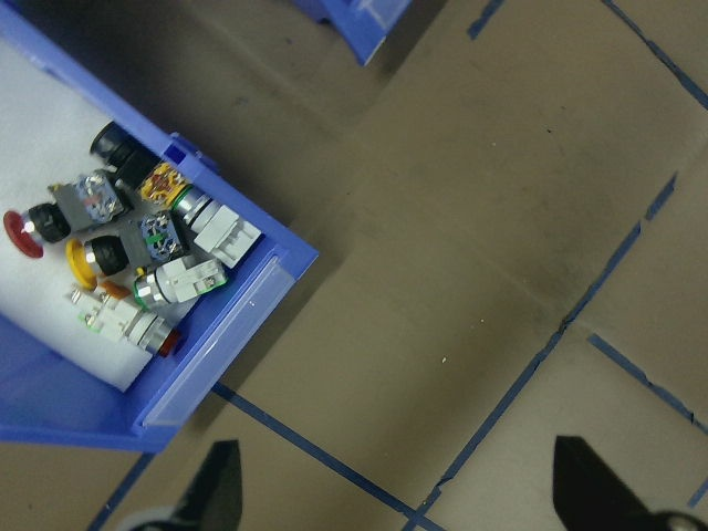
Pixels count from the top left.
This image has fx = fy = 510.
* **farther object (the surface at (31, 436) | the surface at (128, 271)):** The surface at (128, 271)
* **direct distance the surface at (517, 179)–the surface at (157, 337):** 329 mm
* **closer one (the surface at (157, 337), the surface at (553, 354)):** The surface at (157, 337)
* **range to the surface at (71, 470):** 437 mm
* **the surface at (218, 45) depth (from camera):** 414 mm
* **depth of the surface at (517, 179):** 460 mm
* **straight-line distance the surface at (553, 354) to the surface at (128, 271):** 380 mm
